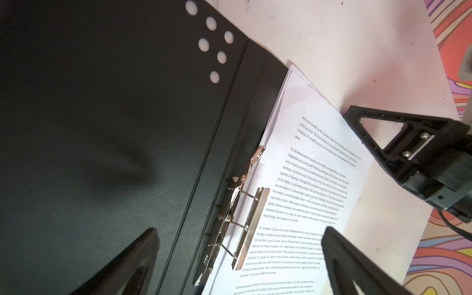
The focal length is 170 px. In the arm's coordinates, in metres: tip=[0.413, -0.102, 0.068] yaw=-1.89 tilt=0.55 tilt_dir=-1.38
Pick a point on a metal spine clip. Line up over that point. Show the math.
Metal spine clip: pixel (251, 217)
Going straight down, the gripper lands at: (205, 197)
Gap right in the image ≈ 0.032 m
Gap up in the image ≈ -0.015 m
Image right, in the arm's axes = (cos(yaw), sin(yaw)) = (cos(-1.89), sin(-1.89)) = (-0.314, -0.949)
Image up, in the arm's axes = (-sin(yaw), cos(yaw)) = (0.949, -0.314)
Move = gap right · image right + gap up · image up = 0.032 · (-0.314, -0.949) + (-0.015) · (0.949, -0.314) = (-0.024, -0.026) m
Target = tip + move = (0.413, -0.102) + (-0.024, -0.026) = (0.389, -0.128) m
Distance to move = √((-0.024)² + (-0.026)²) = 0.035 m
Lined up to begin with (within 0.02 m)? 0.035 ≥ 0.02, so no
